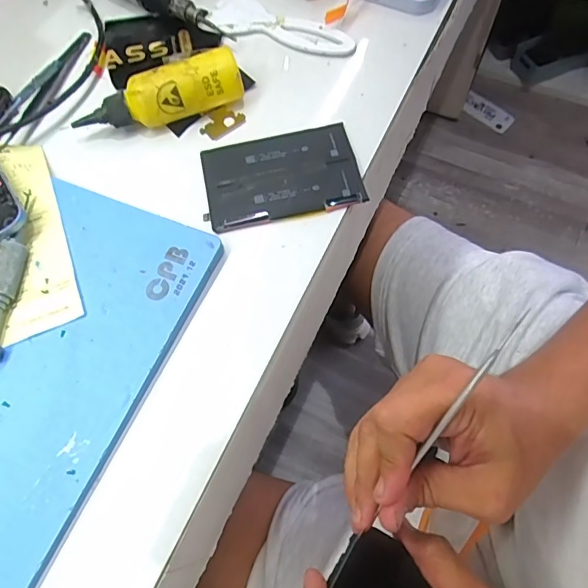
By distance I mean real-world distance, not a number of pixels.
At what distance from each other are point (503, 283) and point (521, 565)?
0.819 feet

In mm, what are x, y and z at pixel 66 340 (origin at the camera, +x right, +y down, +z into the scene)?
(-135, 27, 279)

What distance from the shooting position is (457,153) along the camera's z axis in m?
1.305

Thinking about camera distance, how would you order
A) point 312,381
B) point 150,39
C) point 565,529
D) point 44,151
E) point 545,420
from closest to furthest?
point 545,420 → point 565,529 → point 44,151 → point 150,39 → point 312,381

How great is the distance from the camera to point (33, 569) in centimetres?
23.4

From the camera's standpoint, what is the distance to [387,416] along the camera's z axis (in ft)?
0.793

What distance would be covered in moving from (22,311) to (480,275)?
405mm

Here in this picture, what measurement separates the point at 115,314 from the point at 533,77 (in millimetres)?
1484

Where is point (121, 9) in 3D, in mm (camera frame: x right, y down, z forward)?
(-153, -252, 417)

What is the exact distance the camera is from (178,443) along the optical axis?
268mm

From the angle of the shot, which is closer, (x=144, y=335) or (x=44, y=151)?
(x=144, y=335)

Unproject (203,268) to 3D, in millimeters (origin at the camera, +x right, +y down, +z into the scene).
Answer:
(-56, -16, 291)

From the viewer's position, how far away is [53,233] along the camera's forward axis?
1.015 ft

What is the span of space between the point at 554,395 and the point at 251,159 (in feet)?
0.801

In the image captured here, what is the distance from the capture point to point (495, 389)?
253 millimetres

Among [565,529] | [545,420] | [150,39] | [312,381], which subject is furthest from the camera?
[312,381]

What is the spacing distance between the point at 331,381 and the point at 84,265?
818mm

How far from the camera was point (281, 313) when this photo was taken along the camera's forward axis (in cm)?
29.2

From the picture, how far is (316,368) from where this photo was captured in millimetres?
1065

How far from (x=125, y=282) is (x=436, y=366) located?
192mm

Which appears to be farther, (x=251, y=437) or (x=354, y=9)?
(x=354, y=9)

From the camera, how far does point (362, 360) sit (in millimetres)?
1068

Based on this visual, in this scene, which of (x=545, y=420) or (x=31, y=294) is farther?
(x=31, y=294)
